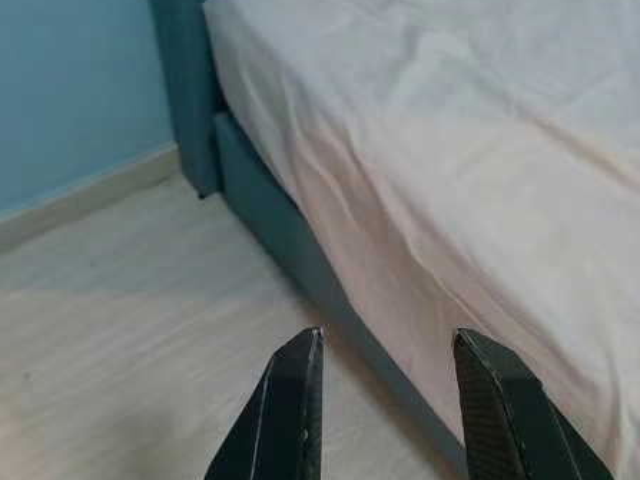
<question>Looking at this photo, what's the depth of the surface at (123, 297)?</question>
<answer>90.5 cm</answer>
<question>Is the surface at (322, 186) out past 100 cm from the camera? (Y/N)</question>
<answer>N</answer>
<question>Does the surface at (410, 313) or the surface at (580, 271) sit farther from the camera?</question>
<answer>the surface at (410, 313)</answer>
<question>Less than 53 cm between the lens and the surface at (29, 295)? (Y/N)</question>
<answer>N</answer>
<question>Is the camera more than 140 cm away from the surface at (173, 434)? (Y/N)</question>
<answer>N</answer>
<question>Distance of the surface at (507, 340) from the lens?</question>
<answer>46.1 cm</answer>
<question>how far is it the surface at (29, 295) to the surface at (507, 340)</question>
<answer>74.0 cm</answer>
